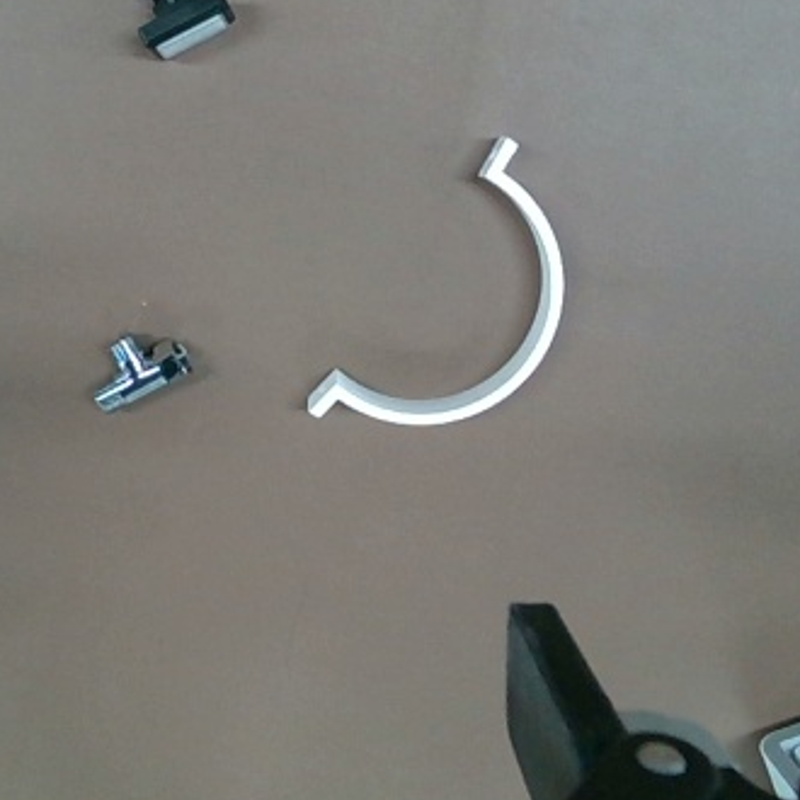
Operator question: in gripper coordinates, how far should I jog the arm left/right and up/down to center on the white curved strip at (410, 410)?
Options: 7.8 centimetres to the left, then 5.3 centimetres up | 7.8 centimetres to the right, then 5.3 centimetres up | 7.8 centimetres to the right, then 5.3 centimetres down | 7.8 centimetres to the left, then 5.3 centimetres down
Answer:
7.8 centimetres to the right, then 5.3 centimetres down
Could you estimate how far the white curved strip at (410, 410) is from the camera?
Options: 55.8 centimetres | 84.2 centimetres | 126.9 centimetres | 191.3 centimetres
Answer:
55.8 centimetres
